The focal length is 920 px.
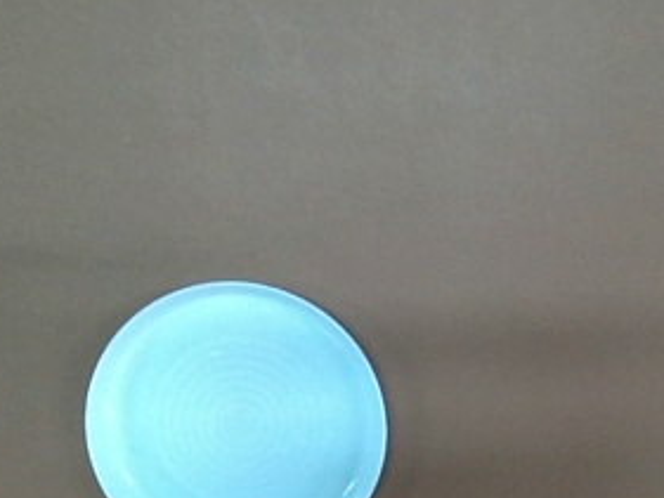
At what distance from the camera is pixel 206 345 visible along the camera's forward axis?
1.878 ft

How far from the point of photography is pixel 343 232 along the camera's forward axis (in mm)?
564

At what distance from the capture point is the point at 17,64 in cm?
57.5

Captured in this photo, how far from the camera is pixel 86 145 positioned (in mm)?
574

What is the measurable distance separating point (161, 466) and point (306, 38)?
0.905 feet

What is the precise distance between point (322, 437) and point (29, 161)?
0.242m

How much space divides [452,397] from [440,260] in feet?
0.282

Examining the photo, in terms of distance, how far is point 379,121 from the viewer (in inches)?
21.94

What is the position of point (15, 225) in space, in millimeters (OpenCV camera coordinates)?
(-190, -12, 582)

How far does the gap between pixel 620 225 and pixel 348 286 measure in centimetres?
16.9

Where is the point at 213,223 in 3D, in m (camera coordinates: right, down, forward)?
(-0.070, -0.014, 0.571)

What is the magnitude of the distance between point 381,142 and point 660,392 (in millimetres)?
232

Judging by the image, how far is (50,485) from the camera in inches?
23.27

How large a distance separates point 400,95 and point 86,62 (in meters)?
0.185

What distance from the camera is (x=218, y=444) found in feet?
1.890

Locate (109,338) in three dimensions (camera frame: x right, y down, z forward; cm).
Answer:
(-13.7, 5.7, 58.2)

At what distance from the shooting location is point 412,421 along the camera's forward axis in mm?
567

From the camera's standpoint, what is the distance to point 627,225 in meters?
0.547
